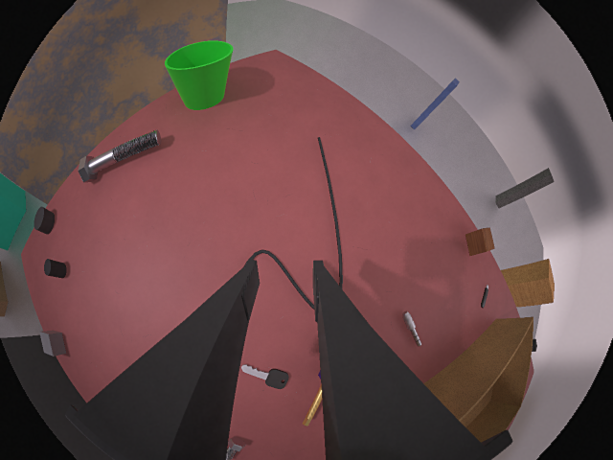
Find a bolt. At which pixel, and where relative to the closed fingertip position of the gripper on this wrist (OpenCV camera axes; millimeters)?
[235,444], offset (-58, 186, -4)

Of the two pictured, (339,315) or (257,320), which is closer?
(339,315)

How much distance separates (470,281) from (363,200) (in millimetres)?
236

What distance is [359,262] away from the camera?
8.19 inches

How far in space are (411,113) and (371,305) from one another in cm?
230.1

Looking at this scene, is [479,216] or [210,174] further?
[479,216]

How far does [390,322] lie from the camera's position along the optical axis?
197mm

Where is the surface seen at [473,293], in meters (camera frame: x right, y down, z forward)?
(0.279, 0.106, 0.244)

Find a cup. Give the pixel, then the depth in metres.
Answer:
(203, 79), 0.164 metres

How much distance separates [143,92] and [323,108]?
17.73 inches

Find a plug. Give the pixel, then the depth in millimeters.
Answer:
[411, 327], 192 millimeters

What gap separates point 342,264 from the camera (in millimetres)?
203

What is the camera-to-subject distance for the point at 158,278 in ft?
0.50

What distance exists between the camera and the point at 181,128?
20.1 centimetres

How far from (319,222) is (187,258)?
5.41 inches

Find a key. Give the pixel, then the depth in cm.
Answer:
[269,377], 15.1 cm

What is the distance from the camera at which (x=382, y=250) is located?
21.9 cm

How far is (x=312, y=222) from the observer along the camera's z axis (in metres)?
0.21

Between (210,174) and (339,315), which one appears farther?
(210,174)

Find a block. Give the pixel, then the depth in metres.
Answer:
[480, 241], 0.239 metres

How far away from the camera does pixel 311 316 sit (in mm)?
181

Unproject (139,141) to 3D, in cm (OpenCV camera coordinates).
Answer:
(-19.1, -10.1, 15.9)
